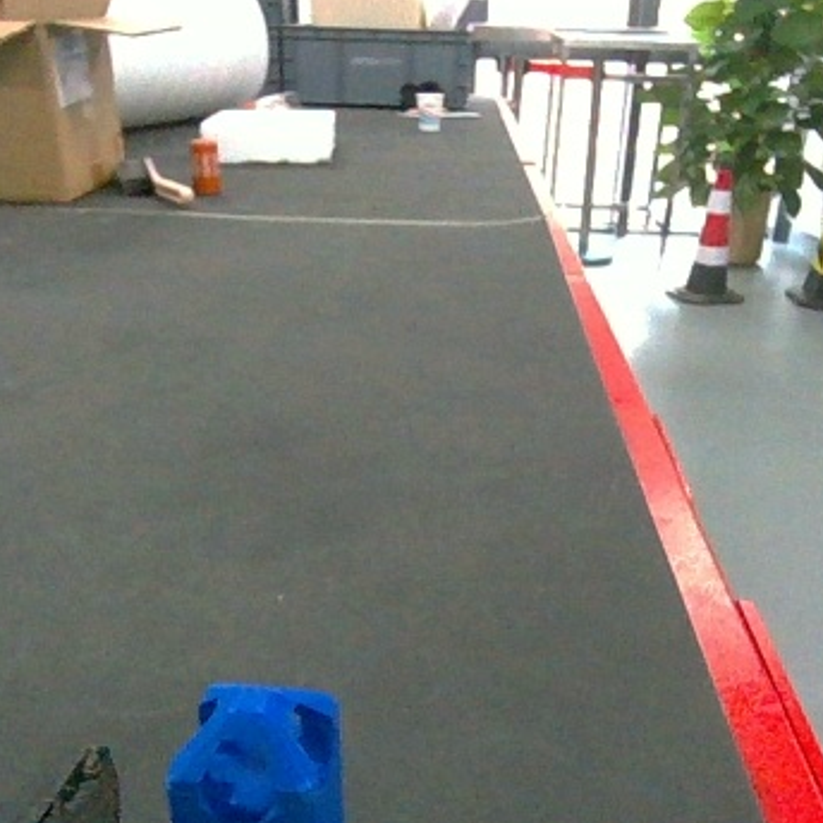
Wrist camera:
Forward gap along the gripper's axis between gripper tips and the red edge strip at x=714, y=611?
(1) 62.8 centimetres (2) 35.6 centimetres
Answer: (2)
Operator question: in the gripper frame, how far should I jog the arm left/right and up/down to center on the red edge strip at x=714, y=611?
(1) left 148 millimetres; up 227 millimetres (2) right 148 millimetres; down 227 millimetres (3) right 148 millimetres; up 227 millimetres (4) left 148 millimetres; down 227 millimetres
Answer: (2)
